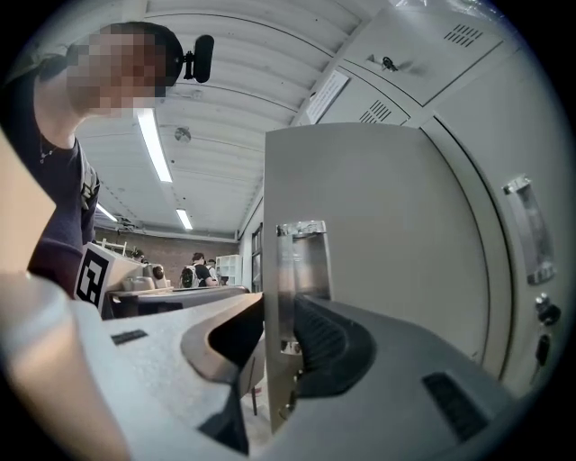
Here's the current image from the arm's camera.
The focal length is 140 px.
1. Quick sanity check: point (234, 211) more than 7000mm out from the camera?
No.
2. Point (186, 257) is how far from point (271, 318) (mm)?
About 5072mm.
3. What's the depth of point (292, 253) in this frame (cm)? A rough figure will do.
About 11cm.
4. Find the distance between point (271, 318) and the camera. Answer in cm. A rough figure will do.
About 10cm.
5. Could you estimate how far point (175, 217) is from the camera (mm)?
About 3402mm.
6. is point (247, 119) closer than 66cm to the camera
No.
